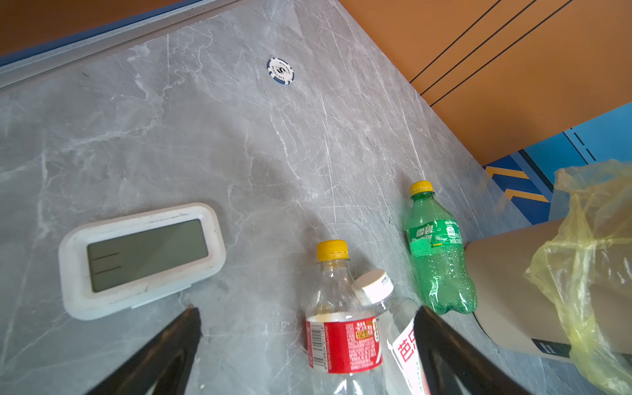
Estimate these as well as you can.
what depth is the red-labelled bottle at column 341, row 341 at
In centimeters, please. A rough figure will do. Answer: 17
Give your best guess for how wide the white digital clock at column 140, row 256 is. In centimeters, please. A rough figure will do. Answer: 5
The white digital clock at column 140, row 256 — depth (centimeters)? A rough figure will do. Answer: 15
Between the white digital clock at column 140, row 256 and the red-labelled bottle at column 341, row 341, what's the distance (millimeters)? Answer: 152
